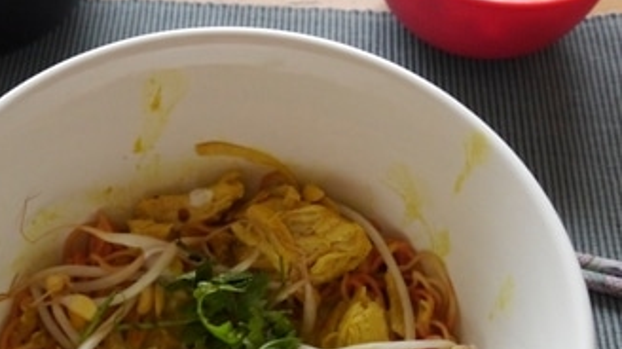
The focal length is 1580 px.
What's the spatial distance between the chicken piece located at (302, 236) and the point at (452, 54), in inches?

4.9

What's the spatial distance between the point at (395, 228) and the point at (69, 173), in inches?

4.2

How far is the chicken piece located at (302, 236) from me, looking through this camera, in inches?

19.9

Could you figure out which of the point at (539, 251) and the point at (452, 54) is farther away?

point at (452, 54)

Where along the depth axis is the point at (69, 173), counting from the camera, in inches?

19.8

